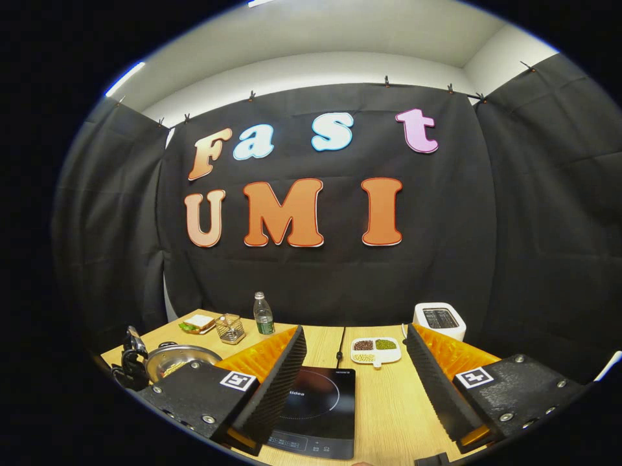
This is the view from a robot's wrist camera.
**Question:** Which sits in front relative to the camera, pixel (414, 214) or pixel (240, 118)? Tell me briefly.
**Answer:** That would be pixel (414, 214).

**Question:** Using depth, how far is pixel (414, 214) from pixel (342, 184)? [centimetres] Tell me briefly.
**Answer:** About 32.1 cm.

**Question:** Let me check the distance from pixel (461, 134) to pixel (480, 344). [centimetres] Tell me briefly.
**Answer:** My estimate is 121.2 cm.

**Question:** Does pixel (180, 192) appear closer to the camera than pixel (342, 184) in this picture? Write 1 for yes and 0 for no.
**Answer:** 0

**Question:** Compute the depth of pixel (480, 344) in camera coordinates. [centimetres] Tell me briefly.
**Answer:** Roughly 61.5 cm.

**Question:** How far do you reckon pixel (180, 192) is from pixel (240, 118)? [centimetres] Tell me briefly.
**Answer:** 55.0 cm

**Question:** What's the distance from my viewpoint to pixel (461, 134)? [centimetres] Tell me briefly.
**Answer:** It's about 68.3 cm away.

